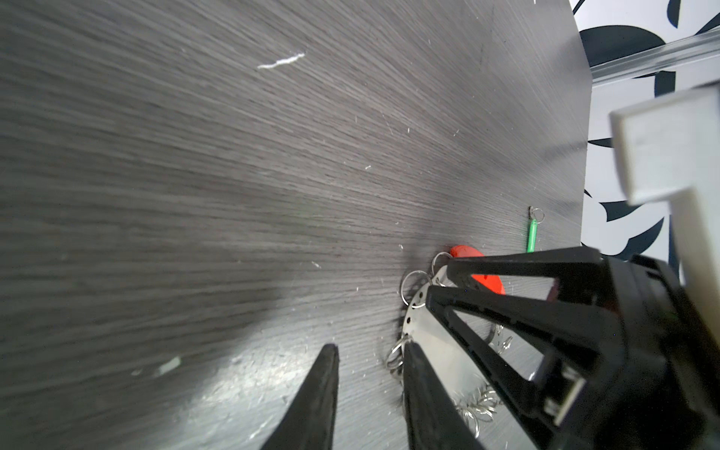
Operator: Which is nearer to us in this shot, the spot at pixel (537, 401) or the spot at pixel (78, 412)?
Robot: The spot at pixel (78, 412).
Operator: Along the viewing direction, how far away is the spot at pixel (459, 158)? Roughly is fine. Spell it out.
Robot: Two hundred two millimetres.
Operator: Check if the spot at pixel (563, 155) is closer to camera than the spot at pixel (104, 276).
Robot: No.
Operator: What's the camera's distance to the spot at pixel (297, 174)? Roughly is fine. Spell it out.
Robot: One hundred twelve millimetres.
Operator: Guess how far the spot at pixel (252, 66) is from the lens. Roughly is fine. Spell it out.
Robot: Ninety-eight millimetres.
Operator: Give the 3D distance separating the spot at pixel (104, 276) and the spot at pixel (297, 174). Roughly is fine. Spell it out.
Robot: Sixty-nine millimetres.
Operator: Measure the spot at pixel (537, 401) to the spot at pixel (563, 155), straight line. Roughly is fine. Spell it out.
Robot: Four hundred forty millimetres.
